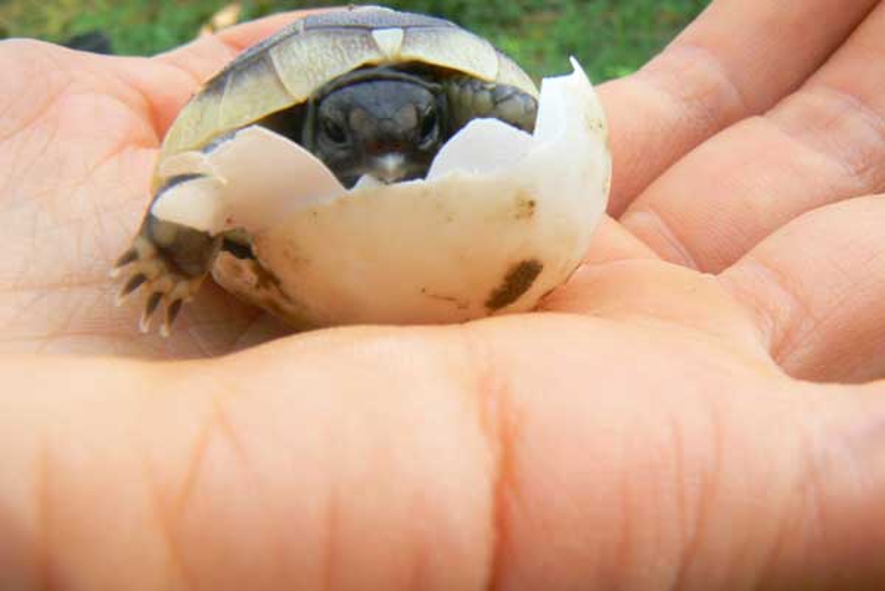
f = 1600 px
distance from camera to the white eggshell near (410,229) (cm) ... 12
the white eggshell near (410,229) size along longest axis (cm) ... 3
